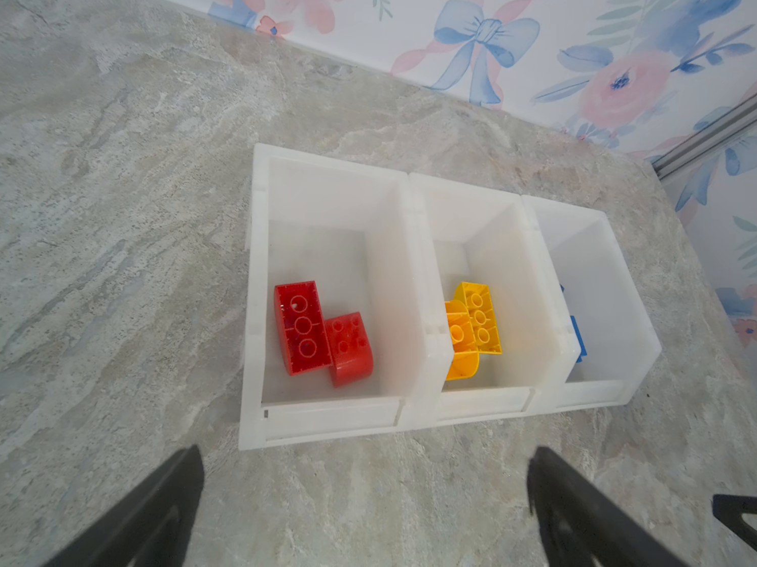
Would moving the gripper 10 inches in its pointing direction leave it still before the red lego at pixel [306, 352]? Yes or no? -> no
Does reaching the red lego at pixel [306, 352] mean moving the hand left or right? -> left
